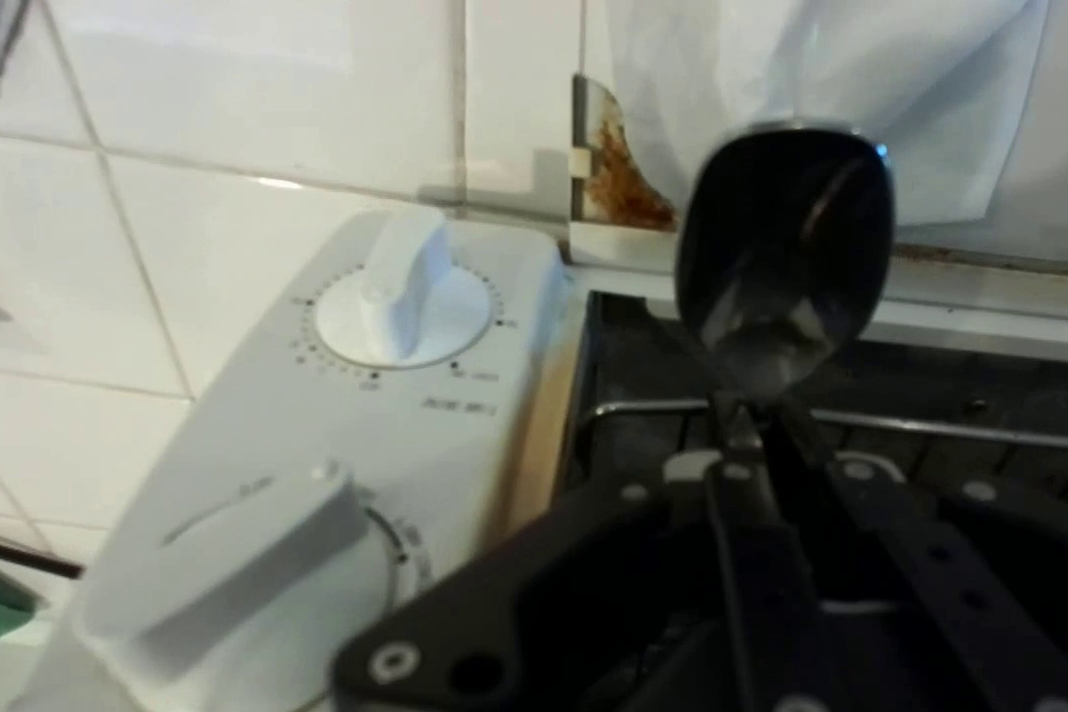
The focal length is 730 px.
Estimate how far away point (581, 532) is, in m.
0.109
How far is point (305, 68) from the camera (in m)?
0.201
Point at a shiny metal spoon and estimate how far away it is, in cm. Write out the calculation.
Position in the image: (787, 232)
Edges: (764, 398), (801, 124)
Apparent span = √((801 - 764)² + (398 - 124)²) = 276 px
Physical span ≈ 5.8 cm
Depth = focal length · physical span / apparent span = 730 · 5.8 / 276 = 15.3 cm
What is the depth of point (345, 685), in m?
0.080
